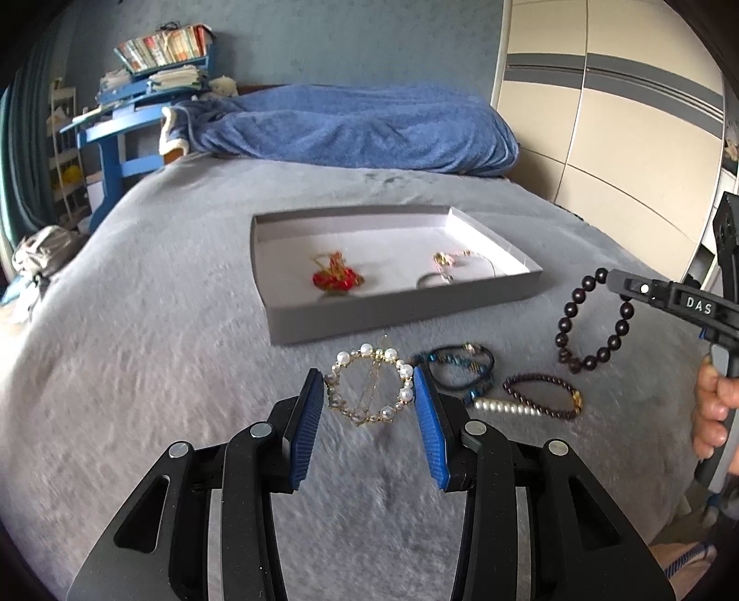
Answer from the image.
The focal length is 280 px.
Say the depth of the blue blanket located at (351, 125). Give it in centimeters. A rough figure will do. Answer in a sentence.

The estimated depth of the blue blanket located at (351, 125) from the camera is 86 centimeters.

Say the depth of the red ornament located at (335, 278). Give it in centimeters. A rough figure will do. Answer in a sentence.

The estimated depth of the red ornament located at (335, 278) from the camera is 26 centimeters.

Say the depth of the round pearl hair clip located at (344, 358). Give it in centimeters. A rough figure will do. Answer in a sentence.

The estimated depth of the round pearl hair clip located at (344, 358) from the camera is 13 centimeters.

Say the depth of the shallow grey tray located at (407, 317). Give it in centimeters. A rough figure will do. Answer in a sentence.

The estimated depth of the shallow grey tray located at (407, 317) from the camera is 23 centimeters.

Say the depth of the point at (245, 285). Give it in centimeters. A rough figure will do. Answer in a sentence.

The estimated depth of the point at (245, 285) from the camera is 26 centimeters.

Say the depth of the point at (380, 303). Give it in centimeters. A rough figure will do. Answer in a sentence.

The estimated depth of the point at (380, 303) from the camera is 21 centimeters.

